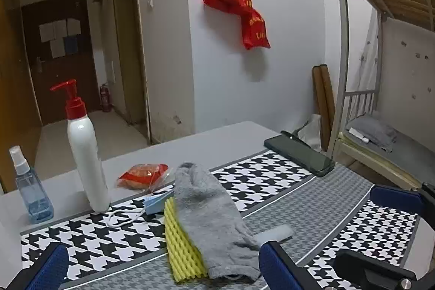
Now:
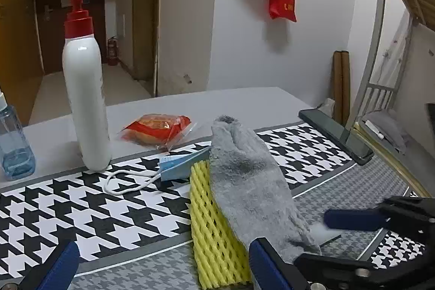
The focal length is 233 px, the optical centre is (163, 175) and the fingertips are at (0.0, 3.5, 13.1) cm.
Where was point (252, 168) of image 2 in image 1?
[205, 197]
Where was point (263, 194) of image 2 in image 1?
[214, 214]
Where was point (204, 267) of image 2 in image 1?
[175, 266]
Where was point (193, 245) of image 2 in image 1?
[168, 254]
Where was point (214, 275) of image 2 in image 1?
[182, 271]
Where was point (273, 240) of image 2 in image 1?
[223, 244]
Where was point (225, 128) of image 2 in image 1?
[185, 172]
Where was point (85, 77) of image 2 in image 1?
[85, 147]
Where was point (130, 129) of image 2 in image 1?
[123, 178]
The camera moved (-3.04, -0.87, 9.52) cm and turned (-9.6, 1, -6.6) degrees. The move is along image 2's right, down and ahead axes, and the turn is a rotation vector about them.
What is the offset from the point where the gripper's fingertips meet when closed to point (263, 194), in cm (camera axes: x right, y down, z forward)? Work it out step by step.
Same point in image 1: (214, 214)
Lens distortion: too large to triangulate
Depth by eye ~ 18.0 cm
Right of the camera ~ 8.3 cm
Down from the camera ~ 1.6 cm
From the fingertips = (right, down, depth) - fingertips = (8.3, 1.6, 18.0) - (0.0, 3.5, 13.1) = (8.3, -1.9, 4.9) cm
Is that point where the fingertips would close? no
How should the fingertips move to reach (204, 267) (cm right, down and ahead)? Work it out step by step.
Same point in image 1: (175, 266)
Lens distortion: small
With the camera's turn undone = (175, 266) rotated by (9.6, -1, 6.6) degrees = (163, 224)
Disparity in y = 224 - 267 = -43 px
Pixels from centre = 224 - 175 = 49 px
Depth = (focal length * move down - pixels from centre * move ahead) / disparity = (233 * (-0.87) - 49 * 9.52) / (-43) = (-202.71 - 466.48) / (-43) = -669.19 / (-43) = 15.6 cm
Right of the camera ~ 3.0 cm
Down from the camera ~ 6.5 cm
From the fingertips = (right, down, depth) - fingertips = (3.0, 6.5, 15.6) - (0.0, 3.5, 13.1) = (3.0, 3.0, 2.5) cm
Is that point where the fingertips would close? no
